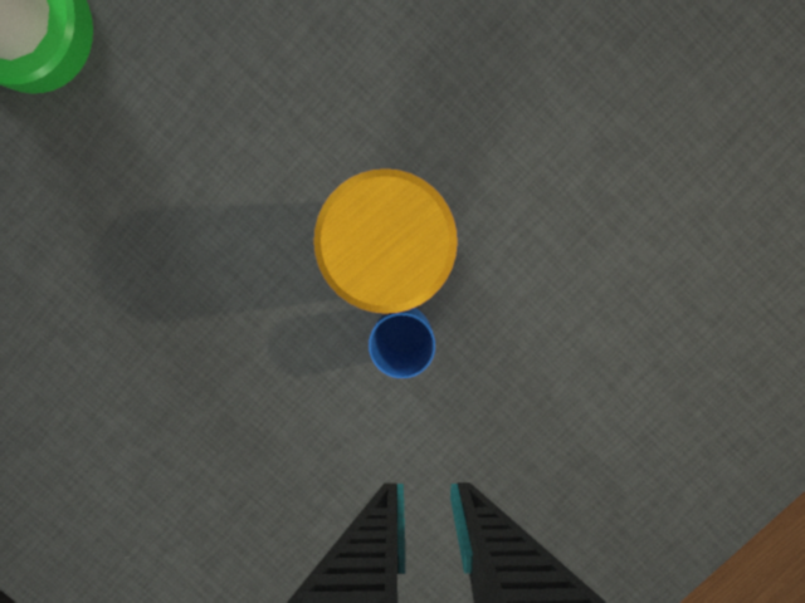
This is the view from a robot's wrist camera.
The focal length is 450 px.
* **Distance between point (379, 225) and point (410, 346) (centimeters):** 14.5
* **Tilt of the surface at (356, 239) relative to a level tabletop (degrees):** 0
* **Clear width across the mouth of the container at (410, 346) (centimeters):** 3.8
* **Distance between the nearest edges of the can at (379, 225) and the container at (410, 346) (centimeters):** 0.8
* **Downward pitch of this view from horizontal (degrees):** 84
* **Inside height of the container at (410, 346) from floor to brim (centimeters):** 5.9
